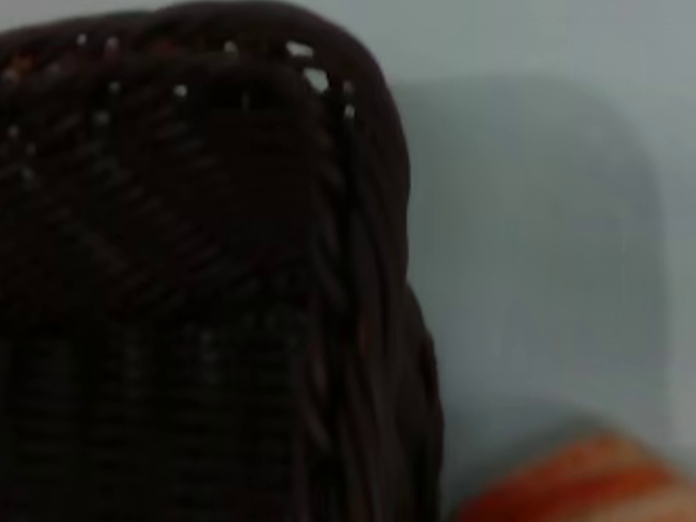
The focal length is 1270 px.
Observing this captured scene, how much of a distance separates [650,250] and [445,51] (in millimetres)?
82

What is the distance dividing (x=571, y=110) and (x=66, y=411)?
5.73 inches

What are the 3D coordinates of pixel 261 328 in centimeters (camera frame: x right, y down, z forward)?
(-2.1, 1.6, 31.3)

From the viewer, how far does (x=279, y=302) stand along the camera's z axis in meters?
0.31

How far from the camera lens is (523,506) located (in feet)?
0.81

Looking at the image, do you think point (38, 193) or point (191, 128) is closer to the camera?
point (191, 128)

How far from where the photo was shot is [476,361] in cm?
29.5

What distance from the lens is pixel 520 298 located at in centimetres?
29.6

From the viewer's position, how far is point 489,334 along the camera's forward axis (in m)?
0.30

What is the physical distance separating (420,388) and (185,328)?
73mm

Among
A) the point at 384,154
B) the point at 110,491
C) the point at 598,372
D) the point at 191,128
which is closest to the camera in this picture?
the point at 384,154

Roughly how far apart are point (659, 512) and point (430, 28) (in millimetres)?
153

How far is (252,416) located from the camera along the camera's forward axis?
11.99 inches

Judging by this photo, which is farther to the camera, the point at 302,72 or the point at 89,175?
the point at 89,175

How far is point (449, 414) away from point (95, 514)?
8.8 centimetres

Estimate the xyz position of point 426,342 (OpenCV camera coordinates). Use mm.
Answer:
(18, 19, 293)

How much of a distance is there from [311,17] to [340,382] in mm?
71

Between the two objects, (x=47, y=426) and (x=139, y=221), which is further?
(x=47, y=426)

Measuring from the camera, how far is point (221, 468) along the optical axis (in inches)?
11.91

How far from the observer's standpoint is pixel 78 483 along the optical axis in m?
0.32

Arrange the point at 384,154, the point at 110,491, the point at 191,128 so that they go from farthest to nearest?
the point at 110,491 > the point at 191,128 > the point at 384,154

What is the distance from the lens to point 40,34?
252 mm

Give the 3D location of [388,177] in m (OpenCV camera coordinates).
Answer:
(0.007, -0.014, 0.209)
